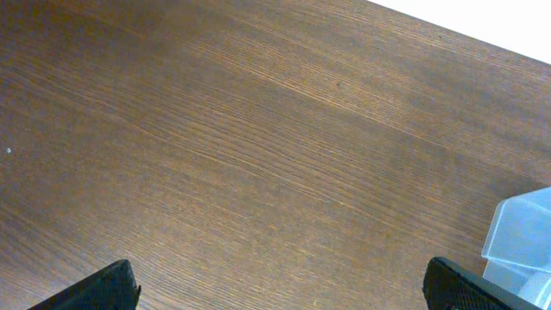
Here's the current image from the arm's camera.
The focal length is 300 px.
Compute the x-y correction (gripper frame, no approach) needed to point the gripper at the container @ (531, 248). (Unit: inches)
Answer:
Right: 10.0 in, down: 5.3 in
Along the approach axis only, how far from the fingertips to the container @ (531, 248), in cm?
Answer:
16.8 cm
